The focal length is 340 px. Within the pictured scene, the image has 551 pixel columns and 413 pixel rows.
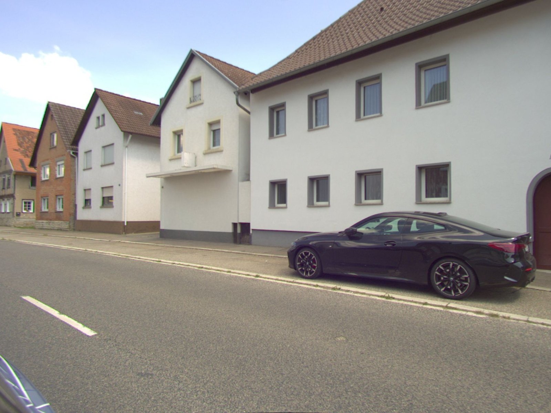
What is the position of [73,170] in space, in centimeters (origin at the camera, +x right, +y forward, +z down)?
(-1568, 2729, -273)

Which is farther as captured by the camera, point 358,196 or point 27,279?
point 358,196

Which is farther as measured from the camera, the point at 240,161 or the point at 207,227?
the point at 207,227

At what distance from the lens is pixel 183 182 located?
55.6 feet

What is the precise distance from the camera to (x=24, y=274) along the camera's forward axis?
28.6ft

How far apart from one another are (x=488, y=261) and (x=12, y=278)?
390 inches

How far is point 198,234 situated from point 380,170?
361 inches

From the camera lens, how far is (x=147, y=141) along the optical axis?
2285cm

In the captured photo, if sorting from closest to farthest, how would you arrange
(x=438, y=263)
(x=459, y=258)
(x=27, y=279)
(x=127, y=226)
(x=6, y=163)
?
(x=459, y=258), (x=438, y=263), (x=27, y=279), (x=127, y=226), (x=6, y=163)

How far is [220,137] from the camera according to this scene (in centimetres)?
1522

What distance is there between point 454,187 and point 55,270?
10.6 meters

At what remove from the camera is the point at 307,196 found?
11.9 m

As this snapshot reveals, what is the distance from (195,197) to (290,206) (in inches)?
232

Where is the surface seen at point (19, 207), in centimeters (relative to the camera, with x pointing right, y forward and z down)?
(-2779, 3833, 3)

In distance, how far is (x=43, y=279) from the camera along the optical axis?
806 centimetres

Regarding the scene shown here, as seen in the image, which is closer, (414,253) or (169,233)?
(414,253)

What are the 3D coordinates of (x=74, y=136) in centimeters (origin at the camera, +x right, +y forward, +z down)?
(-1641, 2863, -558)

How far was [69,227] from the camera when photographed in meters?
27.0

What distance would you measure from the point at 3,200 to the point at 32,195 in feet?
13.3

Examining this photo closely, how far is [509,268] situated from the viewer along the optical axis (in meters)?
4.86

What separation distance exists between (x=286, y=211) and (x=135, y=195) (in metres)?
13.5

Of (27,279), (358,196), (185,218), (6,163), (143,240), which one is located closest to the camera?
(27,279)

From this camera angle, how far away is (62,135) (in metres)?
28.0
